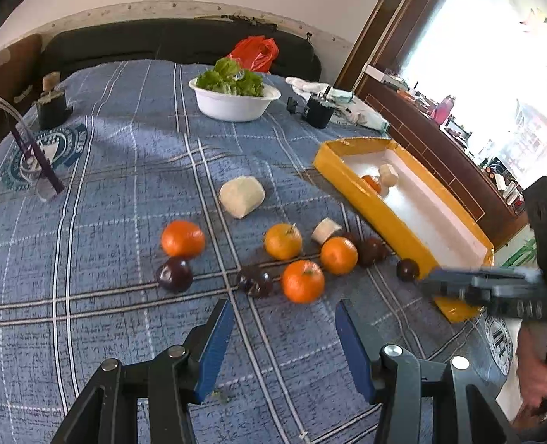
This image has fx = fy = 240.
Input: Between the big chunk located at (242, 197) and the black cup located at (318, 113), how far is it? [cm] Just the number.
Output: 31.3
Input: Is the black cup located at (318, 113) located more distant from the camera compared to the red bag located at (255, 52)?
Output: no
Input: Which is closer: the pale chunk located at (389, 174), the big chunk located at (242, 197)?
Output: big chunk
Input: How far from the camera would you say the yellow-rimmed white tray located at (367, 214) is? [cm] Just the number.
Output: 29.0
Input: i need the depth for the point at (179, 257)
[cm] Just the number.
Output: 16.7
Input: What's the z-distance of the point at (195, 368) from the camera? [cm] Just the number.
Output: 6.5
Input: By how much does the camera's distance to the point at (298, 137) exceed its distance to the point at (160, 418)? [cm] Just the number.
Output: 35.1
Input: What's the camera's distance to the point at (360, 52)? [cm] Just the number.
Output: 129.7
